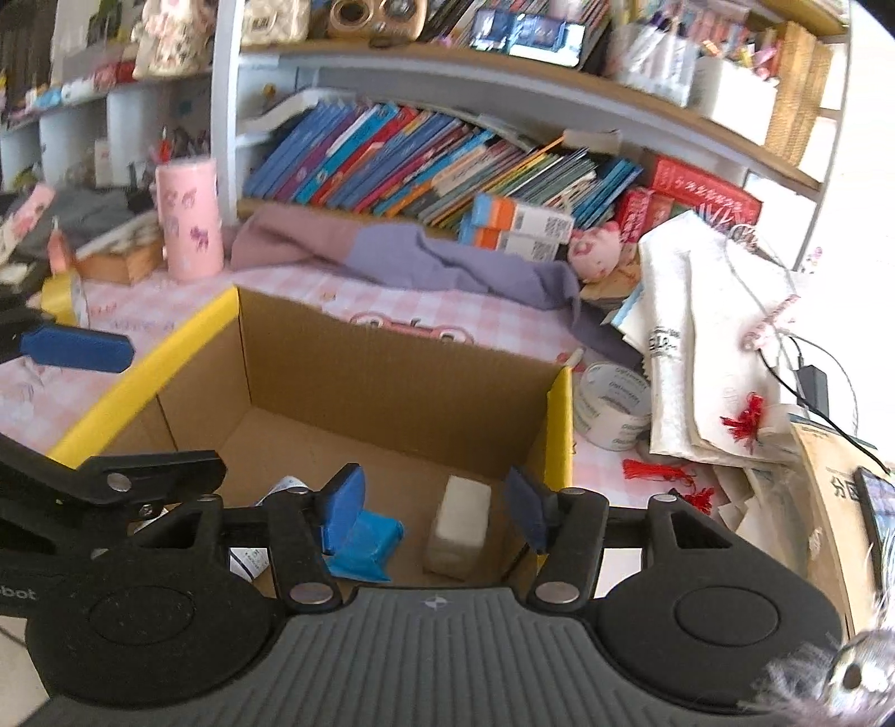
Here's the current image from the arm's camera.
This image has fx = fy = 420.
the white eraser block grip opening: 32 mm
less depth (the white eraser block vs the yellow-rimmed cardboard box): The white eraser block
lens-to-blue wrapper distance: 237 mm
